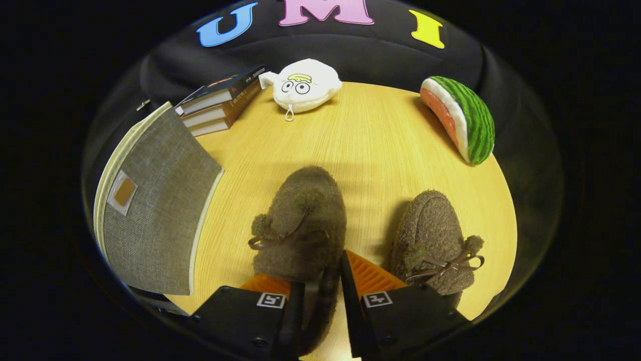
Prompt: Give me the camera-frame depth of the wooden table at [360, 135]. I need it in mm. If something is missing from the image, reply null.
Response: Looks like 282 mm.

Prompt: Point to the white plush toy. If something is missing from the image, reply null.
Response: [305, 85]

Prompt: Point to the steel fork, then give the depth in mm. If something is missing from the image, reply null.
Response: null

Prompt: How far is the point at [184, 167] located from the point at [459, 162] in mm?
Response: It comes to 460 mm.

